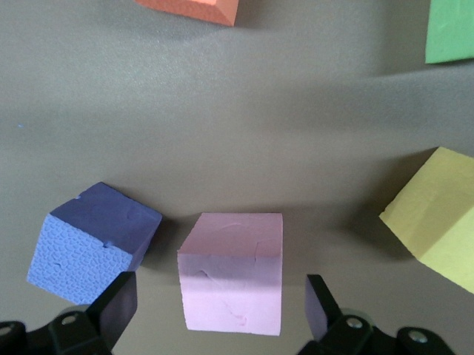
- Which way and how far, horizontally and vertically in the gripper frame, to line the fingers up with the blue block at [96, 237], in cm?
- left 7.8 centimetres; up 2.6 centimetres
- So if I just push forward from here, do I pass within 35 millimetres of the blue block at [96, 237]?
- no
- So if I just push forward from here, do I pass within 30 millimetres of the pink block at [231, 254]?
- yes
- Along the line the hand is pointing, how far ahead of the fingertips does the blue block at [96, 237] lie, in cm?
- roughly 1.5 centimetres
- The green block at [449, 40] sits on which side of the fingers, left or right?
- right
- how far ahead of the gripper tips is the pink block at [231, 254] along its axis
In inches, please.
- roughly 0.3 inches
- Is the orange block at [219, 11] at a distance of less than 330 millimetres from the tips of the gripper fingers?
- yes
